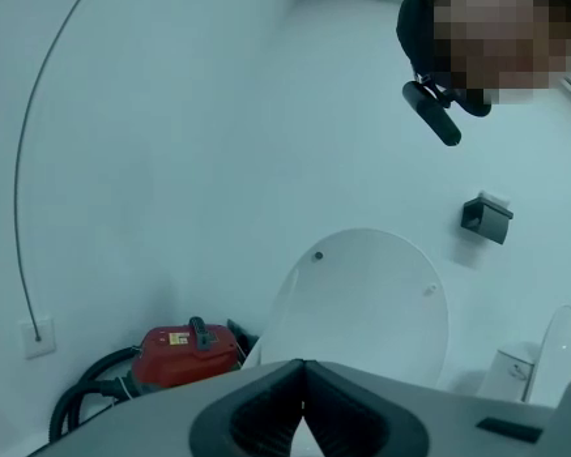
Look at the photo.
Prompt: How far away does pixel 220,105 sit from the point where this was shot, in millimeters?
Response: About 879 millimeters

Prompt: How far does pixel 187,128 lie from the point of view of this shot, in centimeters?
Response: About 70.9 centimeters

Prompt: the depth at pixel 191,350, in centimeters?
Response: About 41.3 centimeters

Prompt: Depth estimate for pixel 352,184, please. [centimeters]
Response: About 73.4 centimeters

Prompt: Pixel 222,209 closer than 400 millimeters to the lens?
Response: No

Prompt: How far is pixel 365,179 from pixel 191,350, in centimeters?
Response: About 79.8 centimeters

